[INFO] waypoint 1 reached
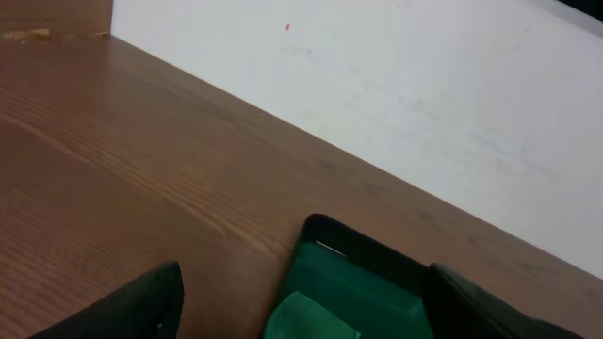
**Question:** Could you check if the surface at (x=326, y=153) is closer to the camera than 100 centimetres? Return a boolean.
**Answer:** true

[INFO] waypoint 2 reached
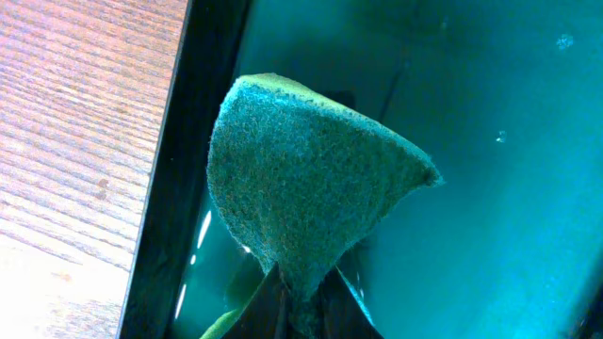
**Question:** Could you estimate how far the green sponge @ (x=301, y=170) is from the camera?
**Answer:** ~8.0 centimetres

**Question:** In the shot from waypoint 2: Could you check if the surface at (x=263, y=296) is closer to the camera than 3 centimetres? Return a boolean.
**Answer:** false

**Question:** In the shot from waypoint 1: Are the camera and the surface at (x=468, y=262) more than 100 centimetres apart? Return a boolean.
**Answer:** false

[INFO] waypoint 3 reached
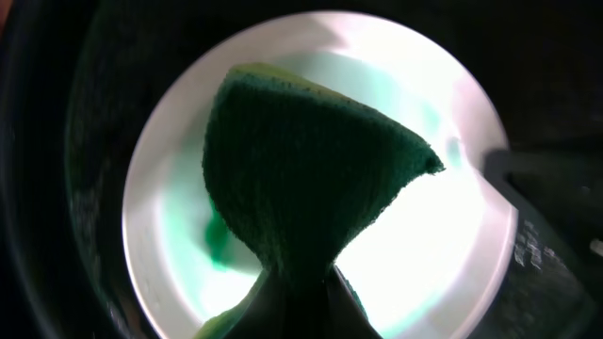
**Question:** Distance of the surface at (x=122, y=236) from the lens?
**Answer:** ~14.3 centimetres

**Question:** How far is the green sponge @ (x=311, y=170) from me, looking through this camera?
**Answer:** ~8.3 centimetres

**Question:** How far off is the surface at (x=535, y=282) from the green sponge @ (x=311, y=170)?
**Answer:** ~19.0 centimetres

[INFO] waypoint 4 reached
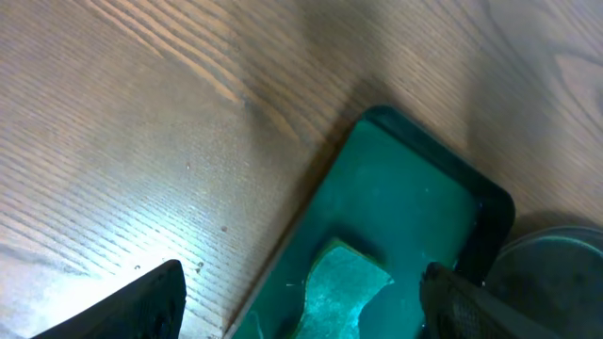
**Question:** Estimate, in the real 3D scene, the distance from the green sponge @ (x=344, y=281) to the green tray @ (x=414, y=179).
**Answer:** ~12.7 centimetres

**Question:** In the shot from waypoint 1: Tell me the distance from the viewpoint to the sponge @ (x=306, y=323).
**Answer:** ~24.3 centimetres

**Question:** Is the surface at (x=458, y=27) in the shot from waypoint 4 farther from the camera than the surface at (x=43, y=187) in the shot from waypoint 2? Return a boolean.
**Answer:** true

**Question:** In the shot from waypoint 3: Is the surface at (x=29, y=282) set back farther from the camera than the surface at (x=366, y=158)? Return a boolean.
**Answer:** true

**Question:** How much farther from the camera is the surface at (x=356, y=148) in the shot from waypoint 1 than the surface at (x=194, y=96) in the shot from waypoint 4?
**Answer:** 34.3 centimetres

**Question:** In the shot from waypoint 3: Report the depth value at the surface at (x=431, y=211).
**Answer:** ~16.9 centimetres

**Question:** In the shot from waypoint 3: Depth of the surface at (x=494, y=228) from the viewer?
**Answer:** ~17.3 centimetres

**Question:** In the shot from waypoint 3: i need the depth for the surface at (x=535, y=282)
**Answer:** ~18.8 centimetres

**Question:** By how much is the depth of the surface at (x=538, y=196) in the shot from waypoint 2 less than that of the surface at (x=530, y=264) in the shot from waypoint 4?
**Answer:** 21.7 centimetres

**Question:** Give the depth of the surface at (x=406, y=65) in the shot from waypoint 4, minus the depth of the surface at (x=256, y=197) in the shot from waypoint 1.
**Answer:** -6.8 centimetres

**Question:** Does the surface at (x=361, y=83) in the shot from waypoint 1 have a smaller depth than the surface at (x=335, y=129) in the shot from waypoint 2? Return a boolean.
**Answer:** false

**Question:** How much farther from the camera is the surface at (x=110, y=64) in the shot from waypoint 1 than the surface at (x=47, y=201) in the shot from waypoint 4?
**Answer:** 28.5 centimetres

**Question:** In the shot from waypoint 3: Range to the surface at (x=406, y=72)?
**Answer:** ~15.3 centimetres

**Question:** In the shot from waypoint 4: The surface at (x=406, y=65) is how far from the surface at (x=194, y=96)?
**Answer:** ~21.4 centimetres

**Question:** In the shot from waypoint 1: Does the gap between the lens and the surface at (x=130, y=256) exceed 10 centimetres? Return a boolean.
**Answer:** true

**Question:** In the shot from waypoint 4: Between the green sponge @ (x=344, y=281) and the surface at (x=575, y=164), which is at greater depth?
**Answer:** the surface at (x=575, y=164)

